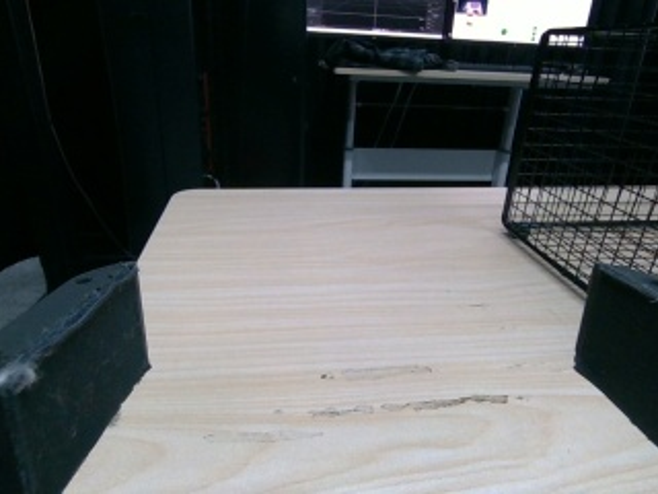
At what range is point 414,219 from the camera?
457mm

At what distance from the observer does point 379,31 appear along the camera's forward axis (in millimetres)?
2022

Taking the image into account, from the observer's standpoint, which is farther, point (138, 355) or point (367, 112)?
point (367, 112)

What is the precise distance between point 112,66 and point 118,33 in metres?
0.100

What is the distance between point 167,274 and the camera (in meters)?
0.327

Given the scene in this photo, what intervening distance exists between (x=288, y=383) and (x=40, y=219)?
1540 mm

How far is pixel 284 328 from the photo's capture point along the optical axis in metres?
0.267

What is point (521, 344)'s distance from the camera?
0.260 meters

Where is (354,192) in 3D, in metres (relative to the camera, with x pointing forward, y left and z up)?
(0.533, -0.030, 0.065)

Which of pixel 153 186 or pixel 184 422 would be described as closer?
pixel 184 422

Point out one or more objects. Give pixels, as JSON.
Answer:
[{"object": "wire basket", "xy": [644, 155]}]

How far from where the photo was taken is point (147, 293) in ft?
0.991

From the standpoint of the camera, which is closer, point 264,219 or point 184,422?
point 184,422

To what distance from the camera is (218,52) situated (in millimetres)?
1822

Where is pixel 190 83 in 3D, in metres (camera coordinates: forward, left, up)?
(1.459, 0.458, 0.539)

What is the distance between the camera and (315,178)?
7.156 ft

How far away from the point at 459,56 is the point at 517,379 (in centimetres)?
219.2

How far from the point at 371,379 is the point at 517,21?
232.0 cm
